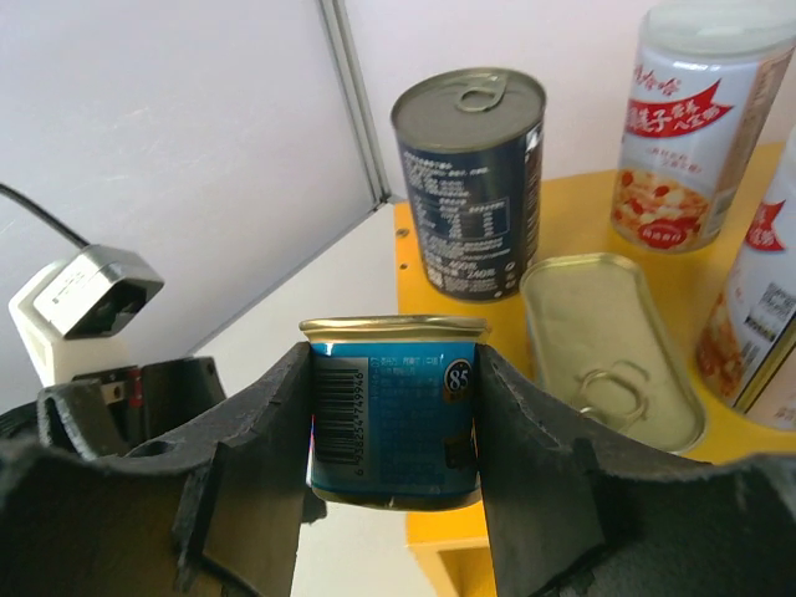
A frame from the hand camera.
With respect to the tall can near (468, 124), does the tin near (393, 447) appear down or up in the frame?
down
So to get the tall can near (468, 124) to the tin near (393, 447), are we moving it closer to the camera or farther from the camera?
closer
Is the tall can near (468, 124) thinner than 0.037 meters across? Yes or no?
no
